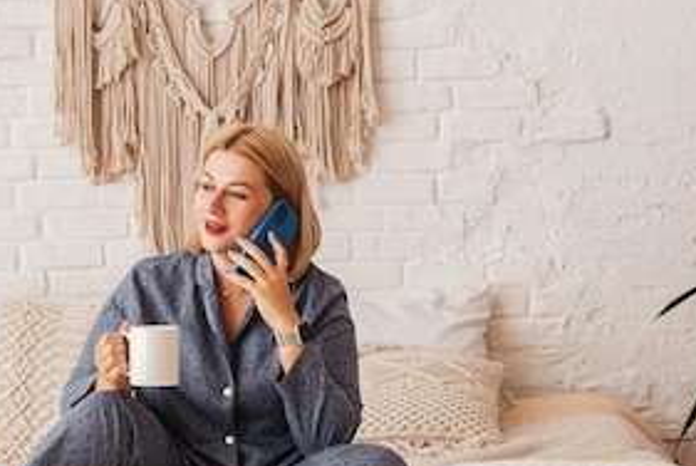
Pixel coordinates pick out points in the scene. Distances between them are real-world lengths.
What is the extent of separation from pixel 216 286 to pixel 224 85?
3.22 ft

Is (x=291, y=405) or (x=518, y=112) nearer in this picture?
(x=291, y=405)

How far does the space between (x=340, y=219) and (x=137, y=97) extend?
55cm

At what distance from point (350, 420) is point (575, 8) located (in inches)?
58.1

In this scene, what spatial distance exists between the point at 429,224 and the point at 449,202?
69mm

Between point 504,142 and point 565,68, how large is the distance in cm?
22

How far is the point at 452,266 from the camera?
3.93 meters

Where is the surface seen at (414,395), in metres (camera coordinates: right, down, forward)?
(0.14, 0.33, 3.47)

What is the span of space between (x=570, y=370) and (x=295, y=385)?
4.38ft

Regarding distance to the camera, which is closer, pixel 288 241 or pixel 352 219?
pixel 288 241

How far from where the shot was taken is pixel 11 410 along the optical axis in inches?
135

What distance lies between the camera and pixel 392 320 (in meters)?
3.77

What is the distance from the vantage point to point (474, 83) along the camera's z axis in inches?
154

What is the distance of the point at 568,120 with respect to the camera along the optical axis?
3.93 m

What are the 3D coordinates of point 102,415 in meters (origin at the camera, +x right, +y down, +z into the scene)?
(-0.39, 0.29, 2.63)

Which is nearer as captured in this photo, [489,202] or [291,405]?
[291,405]

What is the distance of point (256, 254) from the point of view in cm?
283

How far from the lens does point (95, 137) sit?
3.84 metres

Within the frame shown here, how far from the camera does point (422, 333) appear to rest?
3747 mm

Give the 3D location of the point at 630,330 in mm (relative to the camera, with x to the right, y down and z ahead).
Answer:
(659, 229, 3974)

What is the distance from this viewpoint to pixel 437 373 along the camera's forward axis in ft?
11.6
